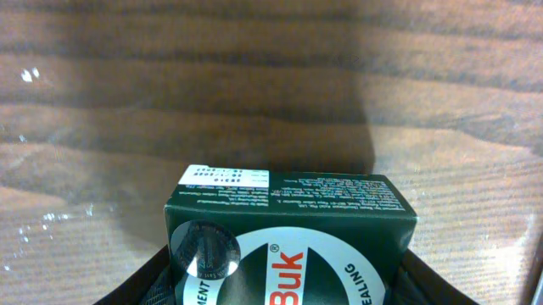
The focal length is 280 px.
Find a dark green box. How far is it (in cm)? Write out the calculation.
Pixel: (321, 225)
Edges: (168, 235), (411, 235)
Apparent size = 411 - 168 = 243 px
Physical size: about 6.0 cm
Distance = focal length * physical size / apparent size = 280 * 6.0 / 243 = 6.9 cm
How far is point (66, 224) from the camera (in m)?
0.089
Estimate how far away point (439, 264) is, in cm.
11.7
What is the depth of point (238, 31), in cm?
7.4
